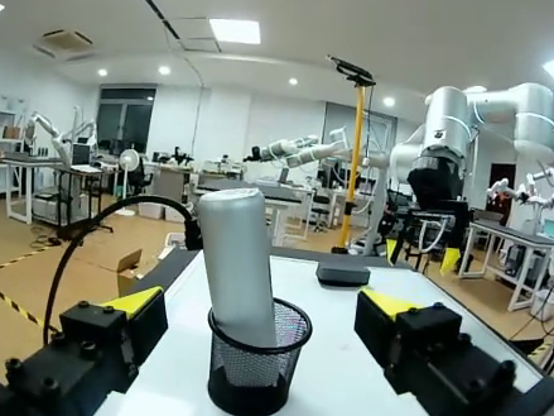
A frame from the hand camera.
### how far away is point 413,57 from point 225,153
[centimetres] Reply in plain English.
Straight-line distance, point 225,153 to point 413,57: 366.3 centimetres.

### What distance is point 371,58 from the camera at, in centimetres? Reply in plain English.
Relative to the camera, point 371,58 sits at a depth of 304.2 centimetres.

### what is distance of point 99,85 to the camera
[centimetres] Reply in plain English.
Along the camera's viewing axis, point 99,85 is 467.9 centimetres out.

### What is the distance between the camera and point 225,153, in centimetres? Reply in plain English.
The z-distance from the camera to point 225,153 is 494.5 centimetres.

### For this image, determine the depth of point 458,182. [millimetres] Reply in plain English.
Point 458,182 appears at a camera distance of 377 millimetres.

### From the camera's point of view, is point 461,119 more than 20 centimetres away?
Yes

